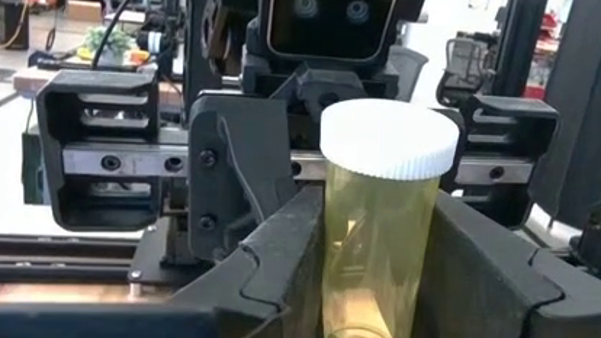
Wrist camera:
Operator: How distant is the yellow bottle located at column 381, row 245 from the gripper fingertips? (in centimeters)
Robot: 1.9
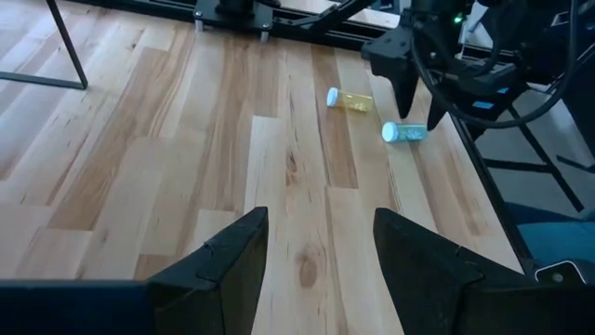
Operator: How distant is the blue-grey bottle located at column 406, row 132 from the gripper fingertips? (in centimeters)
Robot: 33.6
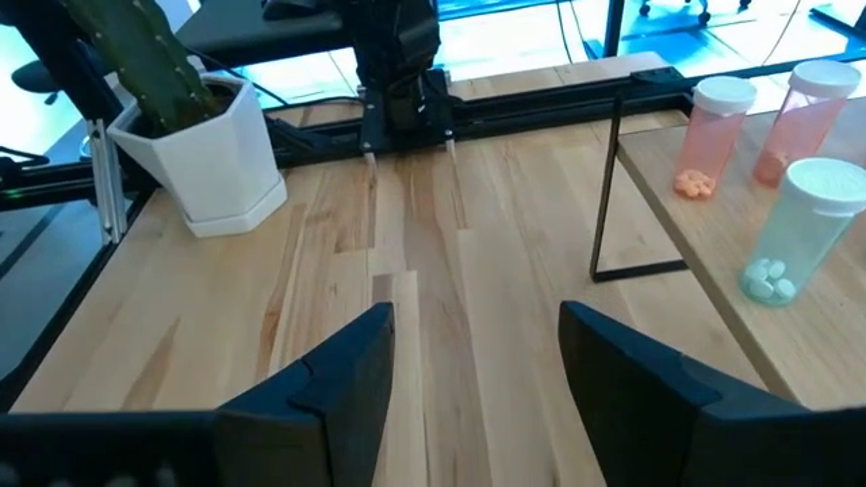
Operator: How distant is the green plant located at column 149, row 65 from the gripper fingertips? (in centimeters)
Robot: 43.0
